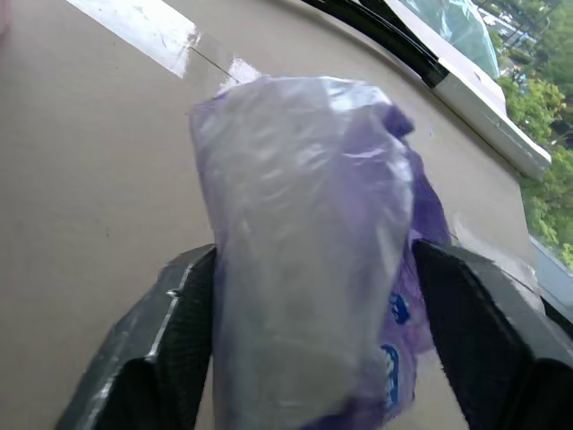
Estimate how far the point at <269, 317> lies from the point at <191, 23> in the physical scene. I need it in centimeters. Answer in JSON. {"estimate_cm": 25.8}
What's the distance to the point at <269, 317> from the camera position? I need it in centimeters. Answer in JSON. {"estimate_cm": 7.5}
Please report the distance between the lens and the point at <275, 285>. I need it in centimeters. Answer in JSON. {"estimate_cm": 7.7}
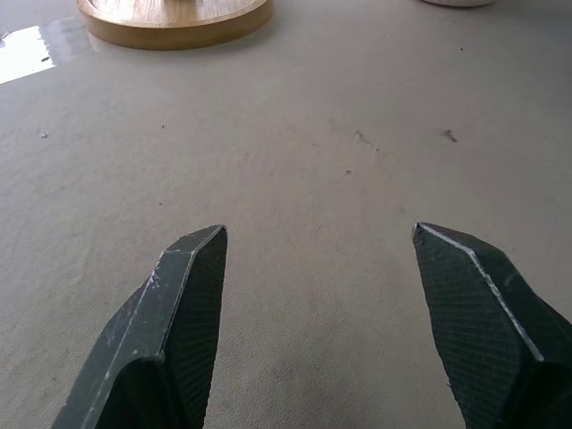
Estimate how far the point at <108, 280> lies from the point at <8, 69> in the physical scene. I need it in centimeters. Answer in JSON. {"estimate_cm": 18.3}
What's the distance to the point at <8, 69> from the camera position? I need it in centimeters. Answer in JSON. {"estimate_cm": 23.4}
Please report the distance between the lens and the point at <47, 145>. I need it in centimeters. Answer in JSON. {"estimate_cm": 18.5}
